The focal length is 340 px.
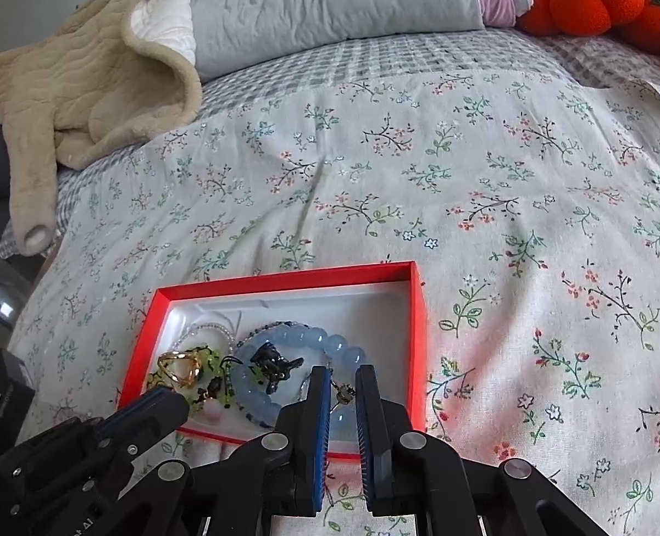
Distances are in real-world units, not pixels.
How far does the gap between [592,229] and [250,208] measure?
32.1 cm

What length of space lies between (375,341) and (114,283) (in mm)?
321

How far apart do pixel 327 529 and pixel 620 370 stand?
0.189 metres

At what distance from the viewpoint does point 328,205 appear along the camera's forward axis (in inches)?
11.64

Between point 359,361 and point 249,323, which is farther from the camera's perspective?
point 249,323

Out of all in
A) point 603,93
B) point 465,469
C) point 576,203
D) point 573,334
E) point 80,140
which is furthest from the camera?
point 80,140

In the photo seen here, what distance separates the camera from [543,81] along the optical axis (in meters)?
0.298

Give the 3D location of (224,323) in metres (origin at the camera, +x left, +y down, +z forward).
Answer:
(0.068, 0.035, 0.208)

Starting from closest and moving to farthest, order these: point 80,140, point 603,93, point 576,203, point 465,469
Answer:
point 465,469
point 576,203
point 603,93
point 80,140

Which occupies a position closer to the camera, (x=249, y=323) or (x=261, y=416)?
(x=261, y=416)

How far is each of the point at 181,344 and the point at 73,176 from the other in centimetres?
80.3

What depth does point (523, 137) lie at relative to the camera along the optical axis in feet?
0.936

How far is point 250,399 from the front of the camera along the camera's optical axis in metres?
0.161

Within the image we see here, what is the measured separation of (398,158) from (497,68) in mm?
189

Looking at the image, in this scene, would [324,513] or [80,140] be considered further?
[80,140]

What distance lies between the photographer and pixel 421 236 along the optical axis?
23.7cm

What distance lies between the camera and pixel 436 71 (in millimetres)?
348

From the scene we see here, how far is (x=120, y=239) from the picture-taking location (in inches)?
15.61

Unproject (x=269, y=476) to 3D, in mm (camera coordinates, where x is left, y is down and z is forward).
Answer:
(15, 48, 67)

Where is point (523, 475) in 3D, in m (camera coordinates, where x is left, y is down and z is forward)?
(-0.043, 0.046, 0.056)

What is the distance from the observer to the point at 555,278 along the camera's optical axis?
0.185 metres

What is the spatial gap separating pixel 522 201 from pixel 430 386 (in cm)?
16.2

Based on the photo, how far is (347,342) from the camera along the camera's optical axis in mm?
161
